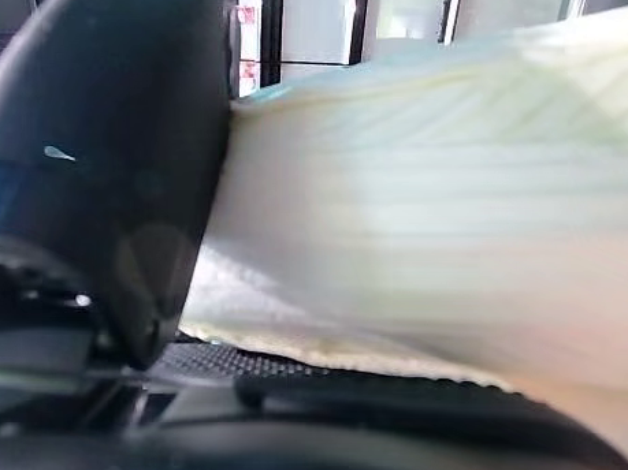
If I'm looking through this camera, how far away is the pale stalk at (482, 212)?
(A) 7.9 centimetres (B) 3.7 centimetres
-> A
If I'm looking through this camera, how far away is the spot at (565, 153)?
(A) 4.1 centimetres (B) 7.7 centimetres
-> B
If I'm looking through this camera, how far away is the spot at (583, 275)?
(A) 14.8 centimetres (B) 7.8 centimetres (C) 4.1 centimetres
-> B
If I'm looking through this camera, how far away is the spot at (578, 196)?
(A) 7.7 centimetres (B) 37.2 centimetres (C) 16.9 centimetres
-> A
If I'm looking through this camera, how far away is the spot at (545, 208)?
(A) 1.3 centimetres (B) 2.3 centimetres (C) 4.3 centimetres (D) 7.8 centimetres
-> D
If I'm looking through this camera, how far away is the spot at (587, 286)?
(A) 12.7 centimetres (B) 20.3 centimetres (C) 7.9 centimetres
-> C
